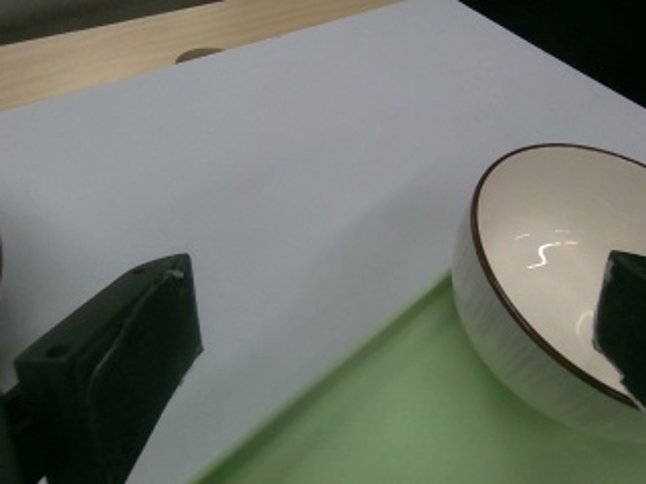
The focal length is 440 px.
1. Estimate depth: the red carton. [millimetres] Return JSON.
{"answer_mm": null}
